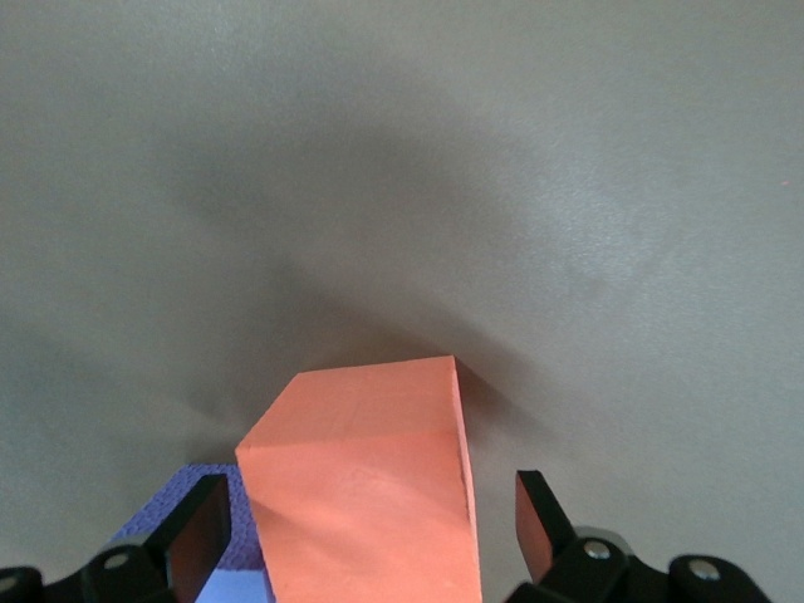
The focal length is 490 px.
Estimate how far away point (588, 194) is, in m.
0.163
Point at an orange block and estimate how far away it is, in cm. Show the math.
Location: (353, 464)
Edge pixels: (252, 502), (470, 478)
Apparent size = √((470 - 252)² + (502 - 478)²) = 219 px
True size ≈ 6.3 cm
Depth = focal length · true size / apparent size = 490 · 6.3 / 219 = 14.1 cm
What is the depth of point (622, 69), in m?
0.153
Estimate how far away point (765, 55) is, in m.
0.148
